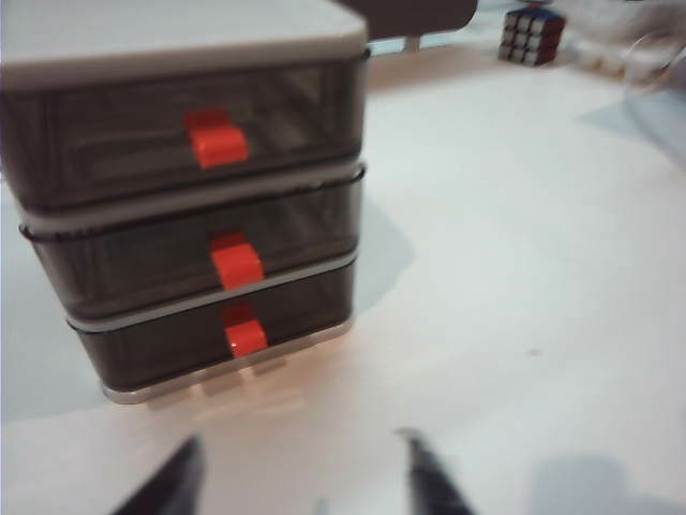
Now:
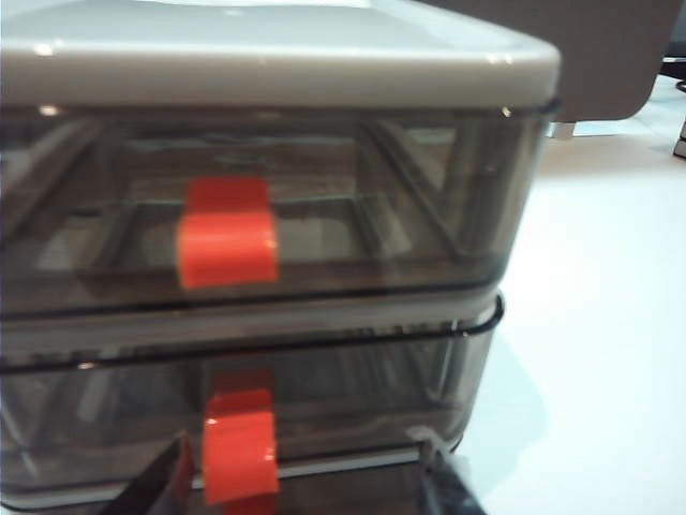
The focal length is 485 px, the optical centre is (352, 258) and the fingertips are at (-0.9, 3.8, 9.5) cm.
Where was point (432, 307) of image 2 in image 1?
[324, 173]
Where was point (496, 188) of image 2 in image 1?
[349, 99]
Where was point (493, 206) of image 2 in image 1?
[349, 110]
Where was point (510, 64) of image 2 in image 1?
[343, 33]
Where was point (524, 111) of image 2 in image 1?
[354, 58]
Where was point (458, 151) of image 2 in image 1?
[324, 81]
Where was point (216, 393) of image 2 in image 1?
[213, 241]
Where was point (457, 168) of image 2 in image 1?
[326, 90]
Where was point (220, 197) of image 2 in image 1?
[205, 120]
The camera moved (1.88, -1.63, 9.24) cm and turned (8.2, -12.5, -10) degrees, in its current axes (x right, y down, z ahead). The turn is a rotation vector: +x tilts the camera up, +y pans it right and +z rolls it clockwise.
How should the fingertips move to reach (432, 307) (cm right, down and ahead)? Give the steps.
In image 1: (324, 173)
Lens distortion: small
With the camera's turn undone = (324, 173) rotated by (-8.2, 12.5, 10) degrees = (439, 248)
Parallax in y = 248 - 307 = -59 px
Pixels from centre = 248 - 258 = -10 px
Depth = (focal length * move down - pixels from centre * move ahead) / parallax = (485 * (-1.63) - (-10) * 9.24) / (-59) = (-790.55 - (-92.4)) / (-59) = -698.15 / (-59) = 11.8 cm
Right of the camera = (x - centre x) * depth / focal length = (432 - 352) * 11.8 / 485 = 1.9 cm
Down from the camera = (y - centre y) * depth / focal length = (307 - 258) * 11.8 / 485 = 1.2 cm
From the fingertips = (right, down, depth) - fingertips = (1.9, 1.2, 11.8) - (-0.9, 3.8, 9.5) = (2.8, -2.6, 2.3) cm
Would closing now pinch that exact spot? no
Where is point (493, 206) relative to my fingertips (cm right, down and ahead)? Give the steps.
In image 1: (349, 110)
Lens distortion: small
With the camera's turn undone = (349, 110) rotated by (-8.2, 12.5, 10) degrees = (474, 191)
Parallax in x = 474 - 493 = -19 px
Pixels from centre = 474 - 352 = 122 px
Depth = (focal length * move right - pixels from centre * move ahead) / parallax = (485 * 1.88 - 122 * 9.24) / (-19) = (911.8 - 1127.28) / (-19) = -215.48 / (-19) = 11.3 cm
Right of the camera = (x - centre x) * depth / focal length = (493 - 352) * 11.3 / 485 = 3.3 cm
Down from the camera = (y - centre y) * depth / focal length = (206 - 258) * 11.3 / 485 = -1.2 cm
From the fingertips = (right, down, depth) - fingertips = (3.3, -1.2, 11.3) - (-0.9, 3.8, 9.5) = (4.2, -5.0, 1.8) cm
Would closing now pinch that exact spot? no
